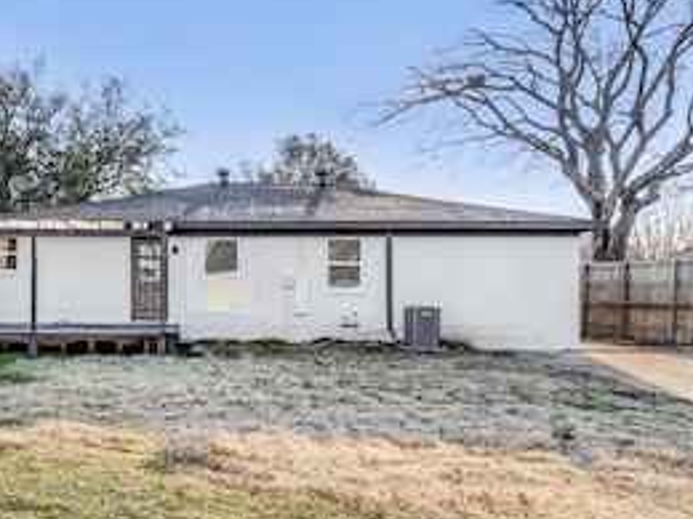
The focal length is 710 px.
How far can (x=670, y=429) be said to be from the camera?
6.65 m

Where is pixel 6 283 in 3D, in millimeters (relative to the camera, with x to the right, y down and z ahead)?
(-6313, 451, 12453)

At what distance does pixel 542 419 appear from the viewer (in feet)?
22.7

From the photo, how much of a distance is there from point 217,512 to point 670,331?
13.8 metres

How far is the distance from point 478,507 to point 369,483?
2.30 ft

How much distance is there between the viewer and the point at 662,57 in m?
25.4

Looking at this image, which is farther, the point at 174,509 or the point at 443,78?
the point at 443,78

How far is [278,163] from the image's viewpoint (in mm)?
30954

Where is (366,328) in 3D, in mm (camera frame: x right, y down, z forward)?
(276, 1290, 13127)

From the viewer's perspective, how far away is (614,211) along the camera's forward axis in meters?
25.0

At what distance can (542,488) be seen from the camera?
4581 mm

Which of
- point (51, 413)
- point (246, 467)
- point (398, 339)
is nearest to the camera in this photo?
point (246, 467)

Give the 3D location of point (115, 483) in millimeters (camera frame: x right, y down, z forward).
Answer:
(-1457, 1407, 4254)

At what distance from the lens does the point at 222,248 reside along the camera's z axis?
510 inches

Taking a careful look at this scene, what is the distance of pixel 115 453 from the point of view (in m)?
4.95

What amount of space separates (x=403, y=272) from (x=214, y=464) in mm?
8752

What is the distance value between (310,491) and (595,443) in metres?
2.77

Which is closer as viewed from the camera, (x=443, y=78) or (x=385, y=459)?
(x=385, y=459)

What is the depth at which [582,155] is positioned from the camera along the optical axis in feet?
85.6

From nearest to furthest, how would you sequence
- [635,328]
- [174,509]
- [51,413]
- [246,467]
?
[174,509]
[246,467]
[51,413]
[635,328]

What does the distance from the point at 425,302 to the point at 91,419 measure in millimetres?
8021

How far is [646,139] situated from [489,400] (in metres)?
19.9

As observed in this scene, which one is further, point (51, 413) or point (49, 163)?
point (49, 163)
